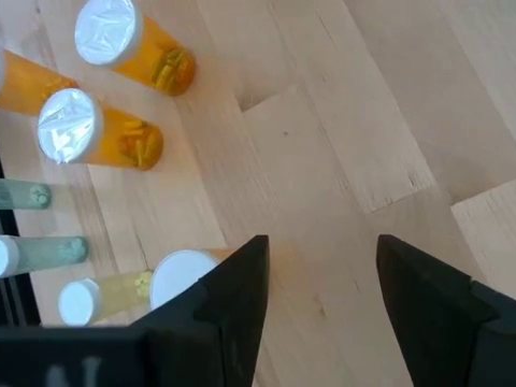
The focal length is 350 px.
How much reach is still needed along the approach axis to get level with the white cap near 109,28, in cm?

Approx. 12.1 centimetres.

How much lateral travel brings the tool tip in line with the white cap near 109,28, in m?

0.117 metres to the left or so.

